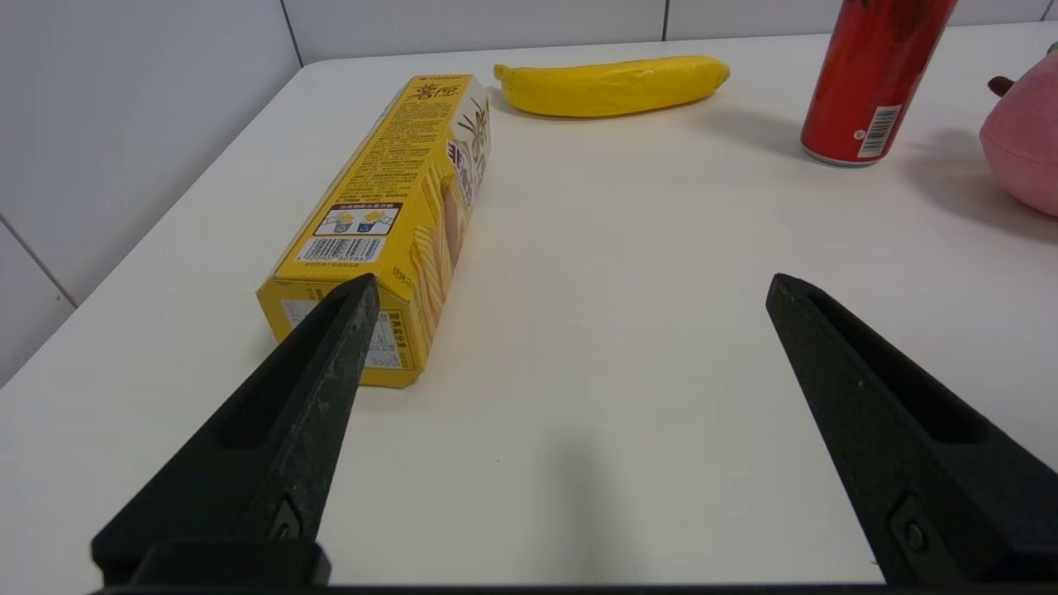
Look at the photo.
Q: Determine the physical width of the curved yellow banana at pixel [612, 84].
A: Approx. 0.040 metres.
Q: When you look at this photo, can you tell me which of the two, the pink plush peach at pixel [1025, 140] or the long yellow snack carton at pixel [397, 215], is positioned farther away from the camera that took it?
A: The pink plush peach.
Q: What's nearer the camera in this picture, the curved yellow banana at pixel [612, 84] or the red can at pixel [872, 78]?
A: The red can.
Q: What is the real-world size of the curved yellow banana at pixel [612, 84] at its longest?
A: Approx. 0.182 metres.
